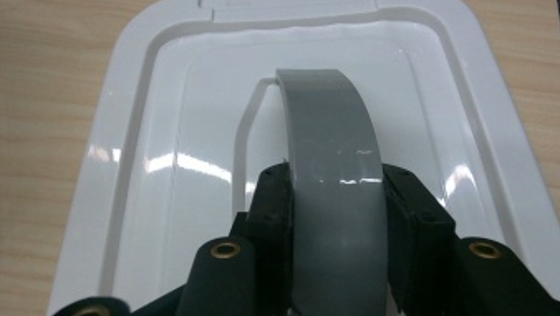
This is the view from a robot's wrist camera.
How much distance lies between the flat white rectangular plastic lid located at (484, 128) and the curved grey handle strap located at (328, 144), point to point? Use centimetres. 9.0
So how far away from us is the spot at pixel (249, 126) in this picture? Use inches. 6.2
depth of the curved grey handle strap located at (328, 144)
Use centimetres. 9.5
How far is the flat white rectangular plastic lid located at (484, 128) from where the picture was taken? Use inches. 5.8
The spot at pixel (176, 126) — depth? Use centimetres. 16.4
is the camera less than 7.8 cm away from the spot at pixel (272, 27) No
